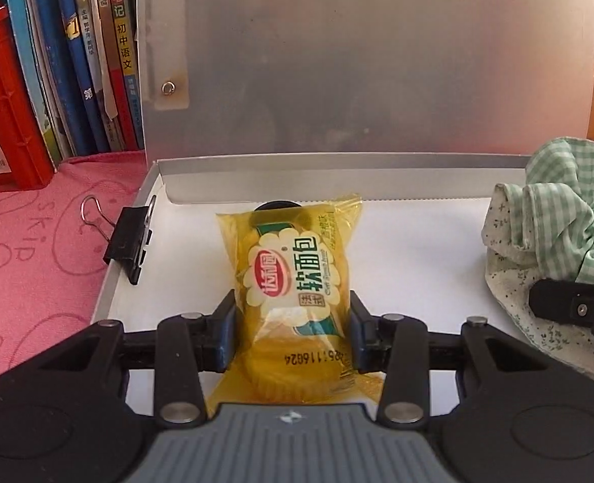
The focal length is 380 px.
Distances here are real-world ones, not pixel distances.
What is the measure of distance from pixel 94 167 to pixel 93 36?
9.7 centimetres

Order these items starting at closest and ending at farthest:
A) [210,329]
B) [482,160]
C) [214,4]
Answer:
[210,329] < [214,4] < [482,160]

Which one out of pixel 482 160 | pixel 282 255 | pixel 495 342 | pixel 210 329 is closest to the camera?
pixel 495 342

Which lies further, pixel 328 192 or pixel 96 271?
pixel 328 192

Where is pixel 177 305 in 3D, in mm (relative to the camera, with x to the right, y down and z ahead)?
(-56, 30, 170)

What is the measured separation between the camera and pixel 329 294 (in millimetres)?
127

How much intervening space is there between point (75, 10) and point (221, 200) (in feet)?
0.519

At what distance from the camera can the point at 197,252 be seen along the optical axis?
7.63 inches

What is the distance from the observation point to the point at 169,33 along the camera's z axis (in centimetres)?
18.5

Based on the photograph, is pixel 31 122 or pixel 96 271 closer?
pixel 96 271

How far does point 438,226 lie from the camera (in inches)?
8.29

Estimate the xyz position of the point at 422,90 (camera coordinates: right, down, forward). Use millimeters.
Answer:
(80, -94, 217)

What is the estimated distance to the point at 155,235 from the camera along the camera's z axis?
196 millimetres

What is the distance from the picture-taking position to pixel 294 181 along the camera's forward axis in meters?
0.214

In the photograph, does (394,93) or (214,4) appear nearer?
(214,4)

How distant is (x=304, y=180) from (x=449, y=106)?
109mm

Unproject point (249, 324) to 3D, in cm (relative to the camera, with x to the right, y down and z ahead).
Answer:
(-1.5, 2.7, 12.0)

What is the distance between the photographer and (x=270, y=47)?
200 millimetres

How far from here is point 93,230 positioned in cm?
20.9

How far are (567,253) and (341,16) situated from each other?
179 mm

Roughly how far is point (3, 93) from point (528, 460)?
30.2 cm

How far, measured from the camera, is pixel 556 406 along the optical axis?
55mm

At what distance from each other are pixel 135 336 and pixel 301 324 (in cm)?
5.1
